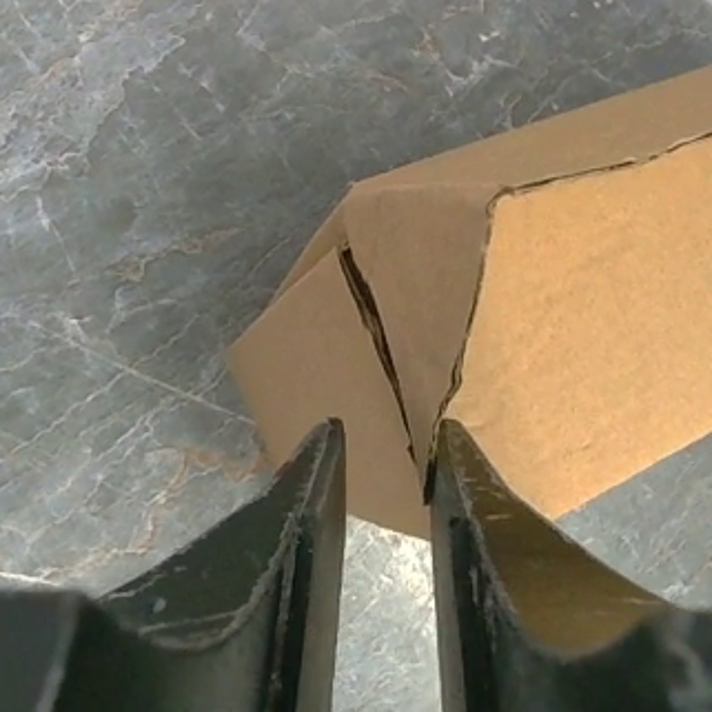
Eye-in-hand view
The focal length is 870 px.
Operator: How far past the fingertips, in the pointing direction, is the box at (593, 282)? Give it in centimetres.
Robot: I'd say 3.2 cm.
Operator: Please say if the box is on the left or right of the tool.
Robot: Right.
